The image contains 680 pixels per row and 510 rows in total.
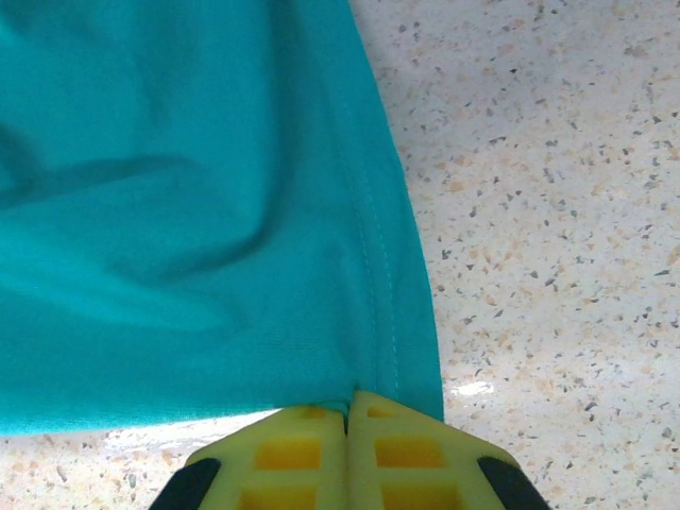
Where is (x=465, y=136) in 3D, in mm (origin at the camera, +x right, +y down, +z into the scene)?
(41, -41, 137)

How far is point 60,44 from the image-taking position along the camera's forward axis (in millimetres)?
137

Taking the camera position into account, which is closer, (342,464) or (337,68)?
(342,464)

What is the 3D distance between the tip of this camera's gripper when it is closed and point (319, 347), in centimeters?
3.1

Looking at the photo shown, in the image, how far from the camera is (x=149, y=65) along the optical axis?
13.7 centimetres

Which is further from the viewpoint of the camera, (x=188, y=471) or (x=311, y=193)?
(x=311, y=193)

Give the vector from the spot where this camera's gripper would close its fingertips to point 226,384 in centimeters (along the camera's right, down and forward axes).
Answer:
(-3.7, 0.4, 3.7)

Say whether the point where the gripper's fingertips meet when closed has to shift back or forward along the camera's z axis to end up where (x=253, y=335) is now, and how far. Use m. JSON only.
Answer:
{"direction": "forward", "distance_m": 0.038}

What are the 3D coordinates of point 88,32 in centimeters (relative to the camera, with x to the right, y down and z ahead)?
(-8.4, -7.5, 13.6)

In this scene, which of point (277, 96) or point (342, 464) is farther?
point (277, 96)

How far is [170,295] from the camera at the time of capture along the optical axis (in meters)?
0.135

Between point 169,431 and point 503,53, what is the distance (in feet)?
0.570

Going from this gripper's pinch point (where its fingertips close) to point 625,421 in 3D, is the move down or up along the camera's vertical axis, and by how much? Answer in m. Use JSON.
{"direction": "down", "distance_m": 0.021}

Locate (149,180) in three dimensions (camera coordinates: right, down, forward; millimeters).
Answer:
(-64, -26, 138)

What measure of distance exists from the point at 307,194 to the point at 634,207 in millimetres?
108

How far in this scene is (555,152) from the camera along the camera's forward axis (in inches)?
5.37

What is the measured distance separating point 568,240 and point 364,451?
108mm

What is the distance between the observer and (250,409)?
0.128 meters

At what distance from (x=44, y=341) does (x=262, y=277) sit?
7.9 cm

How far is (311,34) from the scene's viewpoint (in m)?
0.136

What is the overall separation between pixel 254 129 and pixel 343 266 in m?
0.054

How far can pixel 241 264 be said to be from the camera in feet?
0.446

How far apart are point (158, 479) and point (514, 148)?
171 mm

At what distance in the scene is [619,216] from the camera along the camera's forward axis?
13.7 cm

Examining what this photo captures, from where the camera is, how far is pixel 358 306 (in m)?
0.128
